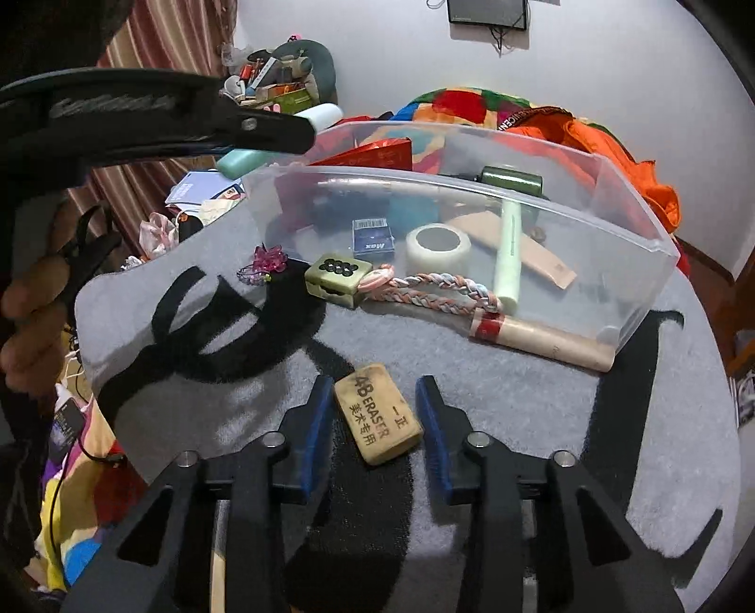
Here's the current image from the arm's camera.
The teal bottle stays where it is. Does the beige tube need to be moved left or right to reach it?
Left.

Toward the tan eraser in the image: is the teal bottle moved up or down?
Down.

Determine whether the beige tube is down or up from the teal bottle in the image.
Down.

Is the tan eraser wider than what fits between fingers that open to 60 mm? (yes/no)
No.

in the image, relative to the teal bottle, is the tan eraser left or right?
Right.

